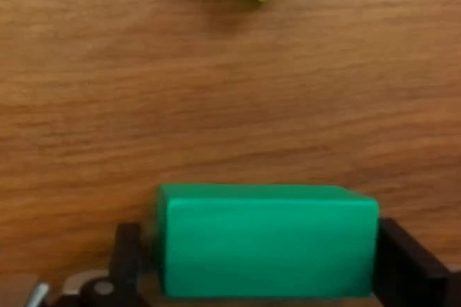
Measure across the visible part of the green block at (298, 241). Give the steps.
Physical span ≈ 6.0 cm
Edges: (158, 241), (375, 241)
Span in pixels = 375 − 158 = 217 px
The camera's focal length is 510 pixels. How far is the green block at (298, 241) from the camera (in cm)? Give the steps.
Distance = focal length × physical span / span in pixels = 510 × 6.0 / 217 = 14.1 cm
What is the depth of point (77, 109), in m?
0.16
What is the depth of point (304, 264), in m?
0.14
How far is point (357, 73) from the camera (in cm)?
16.5
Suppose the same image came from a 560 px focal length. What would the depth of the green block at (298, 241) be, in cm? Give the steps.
Distance = focal length × physical span / span in pixels = 560 × 6.0 / 217 = 15.5 cm
